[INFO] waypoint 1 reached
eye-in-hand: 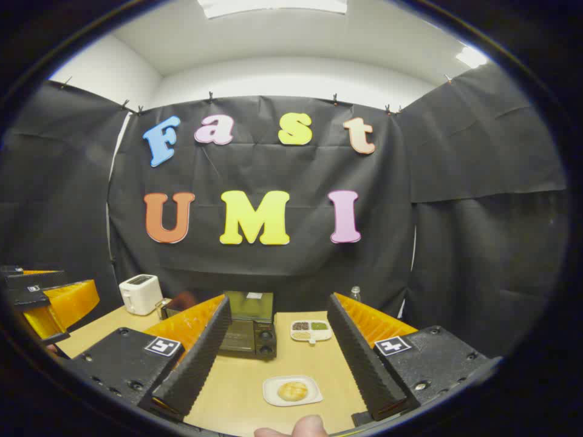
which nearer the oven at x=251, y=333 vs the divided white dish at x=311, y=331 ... oven
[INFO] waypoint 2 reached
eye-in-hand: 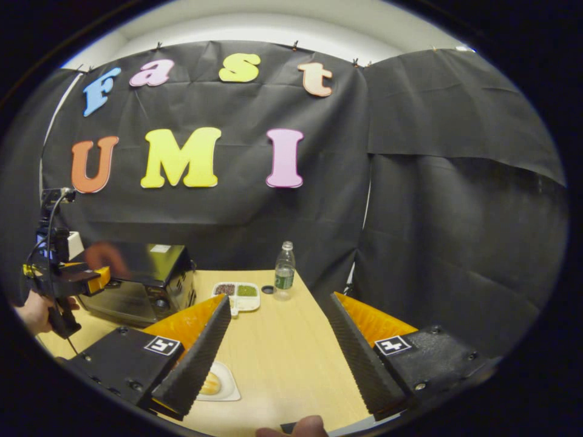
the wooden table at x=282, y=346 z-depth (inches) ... 14.8
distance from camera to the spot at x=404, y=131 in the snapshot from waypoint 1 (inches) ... 43.0
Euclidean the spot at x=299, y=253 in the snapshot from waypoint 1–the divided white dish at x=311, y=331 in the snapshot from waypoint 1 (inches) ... 17.8
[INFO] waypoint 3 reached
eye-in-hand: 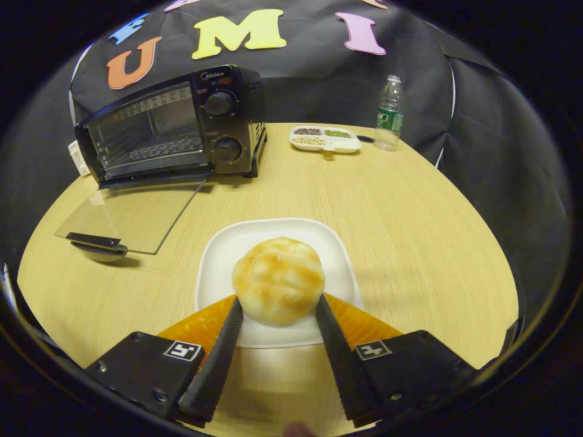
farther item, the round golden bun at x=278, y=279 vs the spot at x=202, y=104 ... spot at x=202, y=104
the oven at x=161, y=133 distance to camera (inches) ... 14.8
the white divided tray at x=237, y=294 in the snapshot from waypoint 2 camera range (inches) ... 21.9
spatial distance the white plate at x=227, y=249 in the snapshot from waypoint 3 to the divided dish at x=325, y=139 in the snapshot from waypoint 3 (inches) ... 13.2
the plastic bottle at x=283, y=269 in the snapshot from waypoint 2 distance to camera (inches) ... 21.5
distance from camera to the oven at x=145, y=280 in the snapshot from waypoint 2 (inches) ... 11.8
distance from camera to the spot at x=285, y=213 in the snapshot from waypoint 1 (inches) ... 39.4
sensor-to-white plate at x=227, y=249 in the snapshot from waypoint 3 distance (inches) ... 7.5
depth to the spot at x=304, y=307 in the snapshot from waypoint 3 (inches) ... 4.8
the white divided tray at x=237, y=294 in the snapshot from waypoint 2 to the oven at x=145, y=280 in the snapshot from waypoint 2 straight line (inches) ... 12.4
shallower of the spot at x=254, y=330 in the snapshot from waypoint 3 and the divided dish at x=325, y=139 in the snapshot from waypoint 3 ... spot at x=254, y=330 in the snapshot from waypoint 3
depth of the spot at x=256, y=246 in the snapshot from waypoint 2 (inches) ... 33.5
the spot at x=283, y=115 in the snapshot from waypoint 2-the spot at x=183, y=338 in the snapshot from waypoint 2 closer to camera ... spot at x=183, y=338 in the snapshot from waypoint 2
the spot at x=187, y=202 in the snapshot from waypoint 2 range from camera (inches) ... 29.1
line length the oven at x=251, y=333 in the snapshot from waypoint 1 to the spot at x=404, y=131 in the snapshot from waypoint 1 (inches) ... 60.9
